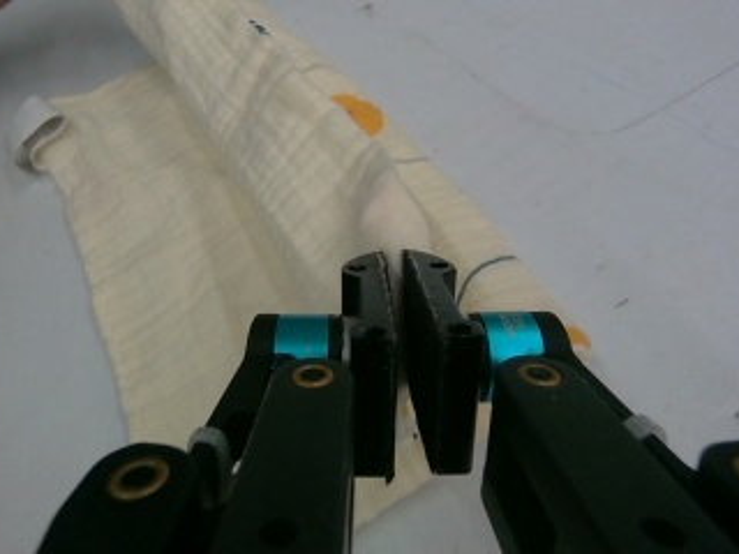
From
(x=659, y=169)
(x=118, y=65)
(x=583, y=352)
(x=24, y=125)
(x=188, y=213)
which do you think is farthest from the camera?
(x=118, y=65)

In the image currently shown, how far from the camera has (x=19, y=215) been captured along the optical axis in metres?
0.251

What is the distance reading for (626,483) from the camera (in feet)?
0.169

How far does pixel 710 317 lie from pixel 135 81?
31.3cm

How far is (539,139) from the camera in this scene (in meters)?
0.211

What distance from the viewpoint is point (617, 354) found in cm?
15.7

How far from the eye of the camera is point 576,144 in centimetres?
20.5

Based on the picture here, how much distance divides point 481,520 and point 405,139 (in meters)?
0.154

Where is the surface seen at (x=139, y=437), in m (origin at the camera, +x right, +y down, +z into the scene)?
(-0.080, 0.056, 0.170)

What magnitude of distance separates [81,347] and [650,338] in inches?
8.11

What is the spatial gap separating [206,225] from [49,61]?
230 mm

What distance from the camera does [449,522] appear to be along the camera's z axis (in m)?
0.140

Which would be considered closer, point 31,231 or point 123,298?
point 123,298

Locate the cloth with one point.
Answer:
(222,174)

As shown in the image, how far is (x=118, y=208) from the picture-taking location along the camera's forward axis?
0.237 meters

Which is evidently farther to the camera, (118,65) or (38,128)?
(118,65)

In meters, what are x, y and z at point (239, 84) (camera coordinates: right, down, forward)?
(-0.055, -0.082, 0.209)

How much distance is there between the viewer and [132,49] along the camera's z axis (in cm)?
32.0
